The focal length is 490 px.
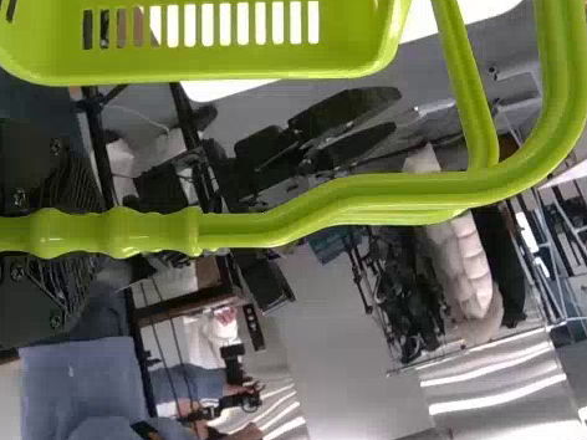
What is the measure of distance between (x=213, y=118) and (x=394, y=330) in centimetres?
181.6

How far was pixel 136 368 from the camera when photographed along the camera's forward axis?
1016mm

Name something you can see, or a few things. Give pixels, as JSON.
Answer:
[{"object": "green handle", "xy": [244, 230]}, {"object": "green basket", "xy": [207, 67]}]

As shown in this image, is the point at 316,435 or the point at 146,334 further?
the point at 316,435

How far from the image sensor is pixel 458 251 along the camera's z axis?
3.158m

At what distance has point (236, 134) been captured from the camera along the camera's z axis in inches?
107.09

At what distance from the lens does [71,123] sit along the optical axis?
1051 millimetres

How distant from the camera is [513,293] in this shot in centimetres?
314.5

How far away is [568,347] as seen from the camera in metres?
7.719

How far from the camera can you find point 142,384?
40.44 inches

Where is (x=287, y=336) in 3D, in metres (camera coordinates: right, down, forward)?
(-0.058, 1.108, 4.631)

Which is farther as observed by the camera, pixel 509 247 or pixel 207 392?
pixel 509 247

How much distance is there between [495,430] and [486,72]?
2.475m

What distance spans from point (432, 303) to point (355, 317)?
1.394 meters

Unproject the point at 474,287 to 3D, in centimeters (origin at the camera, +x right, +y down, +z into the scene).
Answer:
(114.0, 43.1, 313.5)

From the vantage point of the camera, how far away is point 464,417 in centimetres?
354.1

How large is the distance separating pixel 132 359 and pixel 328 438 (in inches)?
152.63
